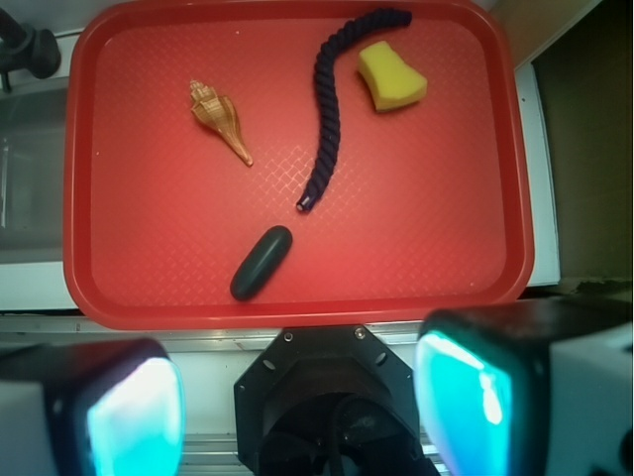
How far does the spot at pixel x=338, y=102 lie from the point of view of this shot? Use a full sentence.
From the viewpoint of this photo, the spot at pixel x=338, y=102 is 0.29 m away.
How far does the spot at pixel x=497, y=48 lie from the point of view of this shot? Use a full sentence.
From the viewpoint of this photo, the spot at pixel x=497, y=48 is 0.28 m away.
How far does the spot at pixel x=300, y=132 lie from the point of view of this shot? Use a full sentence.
From the viewpoint of this photo, the spot at pixel x=300, y=132 is 0.29 m away.
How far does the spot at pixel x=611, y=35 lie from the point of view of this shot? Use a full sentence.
From the viewpoint of this photo, the spot at pixel x=611, y=35 is 0.20 m away.
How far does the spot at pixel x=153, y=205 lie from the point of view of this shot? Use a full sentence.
From the viewpoint of this photo, the spot at pixel x=153, y=205 is 0.28 m away.
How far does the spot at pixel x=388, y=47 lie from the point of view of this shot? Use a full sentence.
From the viewpoint of this photo, the spot at pixel x=388, y=47 is 0.27 m away.
